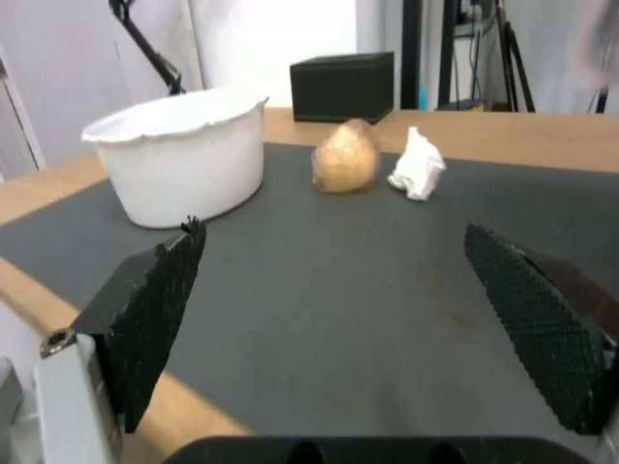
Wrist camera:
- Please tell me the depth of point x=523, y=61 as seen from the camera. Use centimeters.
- Approx. 229.9 cm.
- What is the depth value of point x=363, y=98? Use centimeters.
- Approx. 62.4 cm.
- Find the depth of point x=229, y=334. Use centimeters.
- Approx. 24.6 cm.
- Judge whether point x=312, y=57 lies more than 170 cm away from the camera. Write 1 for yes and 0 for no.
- 0
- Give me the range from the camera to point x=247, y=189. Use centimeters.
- Approx. 40.2 cm.
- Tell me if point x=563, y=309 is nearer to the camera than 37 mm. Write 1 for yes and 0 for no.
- 0
